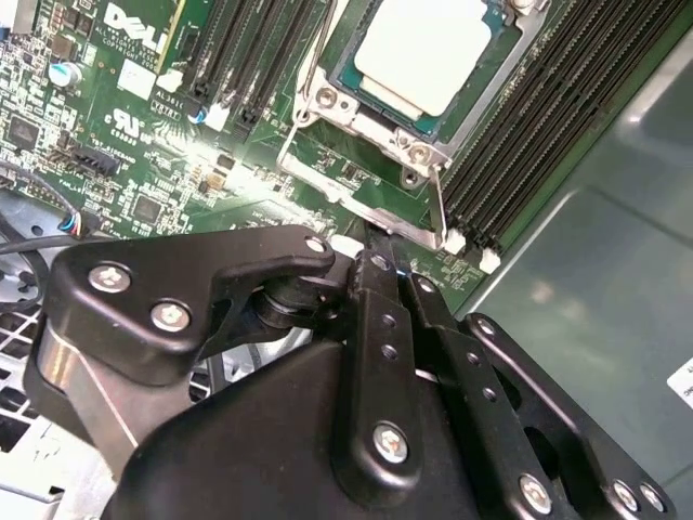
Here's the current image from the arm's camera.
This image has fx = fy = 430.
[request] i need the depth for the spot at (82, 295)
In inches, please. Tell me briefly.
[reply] Relative to the camera, the spot at (82, 295) sits at a depth of 2.6in.
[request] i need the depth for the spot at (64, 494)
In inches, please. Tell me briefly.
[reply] Relative to the camera, the spot at (64, 494) sits at a depth of 6.7in.
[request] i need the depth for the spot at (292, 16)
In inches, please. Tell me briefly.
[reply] Relative to the camera, the spot at (292, 16) sits at a depth of 6.6in.
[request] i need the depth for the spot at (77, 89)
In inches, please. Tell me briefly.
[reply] Relative to the camera, the spot at (77, 89) sits at a depth of 7.0in.
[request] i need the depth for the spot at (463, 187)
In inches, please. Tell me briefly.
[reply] Relative to the camera, the spot at (463, 187) sits at a depth of 7.8in.
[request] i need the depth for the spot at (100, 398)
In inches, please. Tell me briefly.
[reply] Relative to the camera, the spot at (100, 398) sits at a depth of 2.5in.
